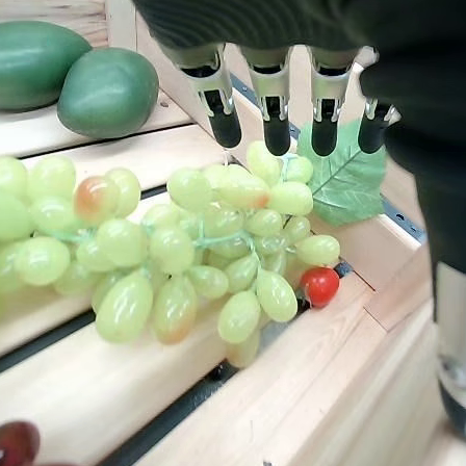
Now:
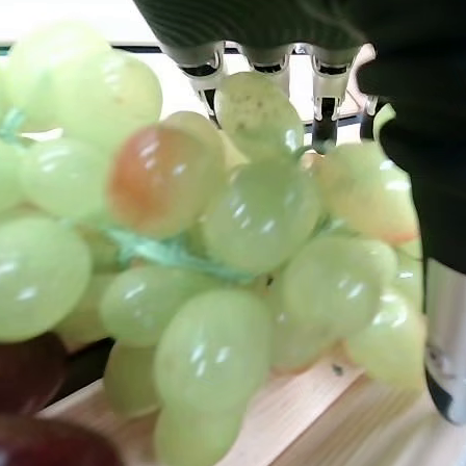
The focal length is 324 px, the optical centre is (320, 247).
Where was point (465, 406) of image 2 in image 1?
on the gripper
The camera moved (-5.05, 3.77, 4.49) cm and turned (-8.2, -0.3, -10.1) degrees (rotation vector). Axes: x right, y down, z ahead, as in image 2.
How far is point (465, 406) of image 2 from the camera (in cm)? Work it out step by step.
In image 1: it moves with the camera, so can't triangulate
Estimated depth ≈ 8.3 cm
